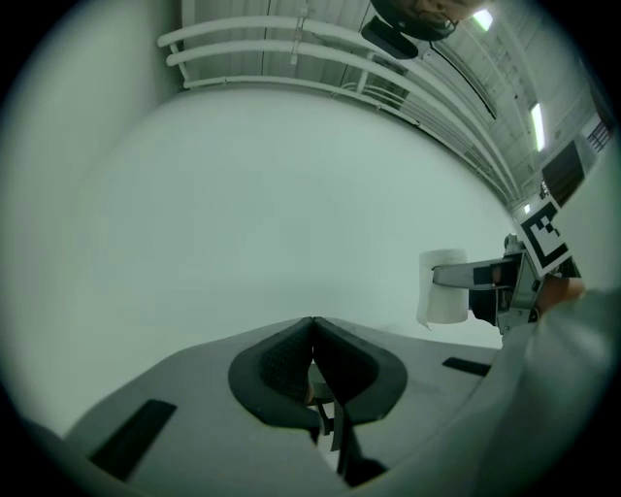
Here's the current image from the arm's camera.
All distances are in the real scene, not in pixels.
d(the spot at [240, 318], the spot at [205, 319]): 6.5 cm
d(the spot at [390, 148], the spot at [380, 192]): 43.5 cm
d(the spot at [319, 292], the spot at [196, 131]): 72.8 cm
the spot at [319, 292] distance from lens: 26.9 cm
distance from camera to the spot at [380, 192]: 42.0 cm
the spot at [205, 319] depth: 20.8 cm
